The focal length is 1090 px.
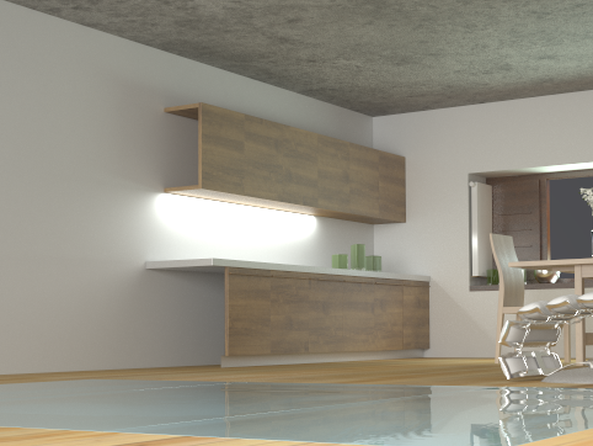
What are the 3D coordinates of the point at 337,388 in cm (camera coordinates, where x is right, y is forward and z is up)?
(18, 482, -73)

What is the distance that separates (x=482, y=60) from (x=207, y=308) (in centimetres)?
301

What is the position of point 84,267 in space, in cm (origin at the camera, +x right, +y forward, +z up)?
(-149, 790, -32)

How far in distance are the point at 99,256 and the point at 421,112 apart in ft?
13.6

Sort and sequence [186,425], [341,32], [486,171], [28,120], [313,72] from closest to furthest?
[186,425], [28,120], [341,32], [313,72], [486,171]

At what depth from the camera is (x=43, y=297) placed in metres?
7.58

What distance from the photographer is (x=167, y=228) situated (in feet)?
28.3

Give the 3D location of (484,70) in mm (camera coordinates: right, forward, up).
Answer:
(1587, 9198, 1285)

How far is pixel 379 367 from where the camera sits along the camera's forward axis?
7.66 metres

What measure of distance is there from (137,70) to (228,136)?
2.74 ft

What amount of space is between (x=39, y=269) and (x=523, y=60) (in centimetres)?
413

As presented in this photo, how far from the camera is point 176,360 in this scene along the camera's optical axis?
8.60 m

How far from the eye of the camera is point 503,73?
927cm

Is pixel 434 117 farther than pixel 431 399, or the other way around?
pixel 434 117

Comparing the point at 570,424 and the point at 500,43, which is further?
the point at 500,43

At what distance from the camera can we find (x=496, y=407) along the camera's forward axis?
3.48 m

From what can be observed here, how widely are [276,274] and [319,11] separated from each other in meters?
2.15

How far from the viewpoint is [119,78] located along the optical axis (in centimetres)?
832

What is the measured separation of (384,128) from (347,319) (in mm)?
2500

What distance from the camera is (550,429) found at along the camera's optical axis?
2.66m

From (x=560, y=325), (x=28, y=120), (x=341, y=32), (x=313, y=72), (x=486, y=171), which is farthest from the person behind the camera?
(x=486, y=171)

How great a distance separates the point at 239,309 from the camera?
27.1 ft

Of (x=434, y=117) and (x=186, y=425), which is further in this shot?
(x=434, y=117)
